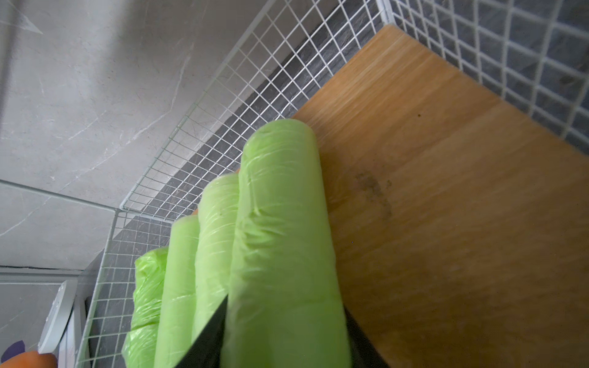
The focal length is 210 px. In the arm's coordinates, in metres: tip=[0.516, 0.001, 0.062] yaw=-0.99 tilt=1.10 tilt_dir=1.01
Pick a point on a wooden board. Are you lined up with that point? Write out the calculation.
Wooden board: at (457, 190)
Going straight down, the gripper lands at: (322, 301)
Error right in the picture ≈ 0.076 m
Error up in the picture ≈ 0.042 m
Picture right, in the arm's axes = (cos(yaw), sin(yaw)) = (cos(-0.99), sin(-0.99)) = (0.549, -0.836)
Picture up, in the arm's axes = (-sin(yaw), cos(yaw)) = (0.836, 0.549)
Move = error right × picture right + error up × picture up = 0.076 × (0.549, -0.836) + 0.042 × (0.836, 0.549) = (0.077, -0.040) m
New position = tip + move = (0.516, 0.001) + (0.077, -0.040) = (0.593, -0.039) m
Length of the move = √(0.077² + (-0.040)²) = 0.087 m
Lined up (within 0.02 m)? 0.087 ≥ 0.02, so no
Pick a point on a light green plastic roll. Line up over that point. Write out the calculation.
Light green plastic roll: at (285, 321)
Going straight down, the gripper lands at: (322, 301)
Error right in the picture ≈ 0.020 m (as if seen from straight overhead; perspective puts the point's pixel left of the landing spot)
Error up in the picture ≈ -0.005 m
Picture right, in the arm's axes = (cos(yaw), sin(yaw)) = (cos(-0.99), sin(-0.99)) = (0.549, -0.836)
Picture up, in the arm's axes = (-sin(yaw), cos(yaw)) = (0.836, 0.549)
Move = error right × picture right + error up × picture up = 0.020 × (0.549, -0.836) + (-0.005) × (0.836, 0.549) = (0.007, -0.019) m
New position = tip + move = (0.516, 0.001) + (0.007, -0.019) = (0.523, -0.018) m
Length of the move = √(0.007² + (-0.019)²) = 0.02025 m
Lined up before moving (within 0.02 m)? 0.02025 ≥ 0.02, so no
